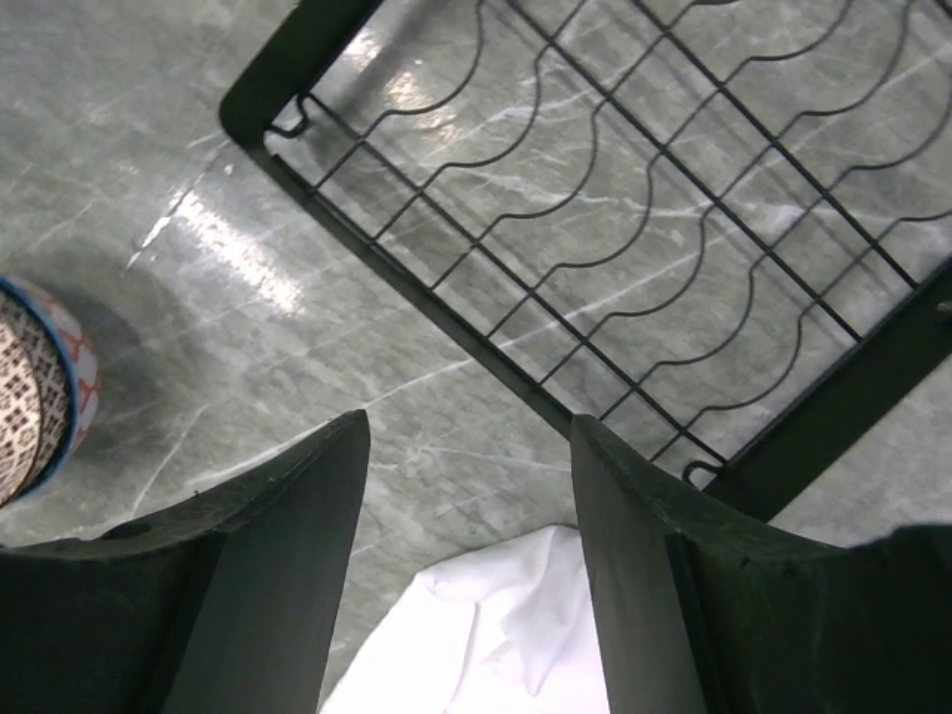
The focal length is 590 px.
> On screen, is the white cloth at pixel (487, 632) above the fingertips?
No.
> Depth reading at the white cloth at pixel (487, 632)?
It's 33.7 cm away.
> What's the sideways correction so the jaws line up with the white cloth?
It comes to 0.5 cm right.
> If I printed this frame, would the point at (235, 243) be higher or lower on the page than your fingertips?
In the frame, the point at (235, 243) appears higher than the fingertips.
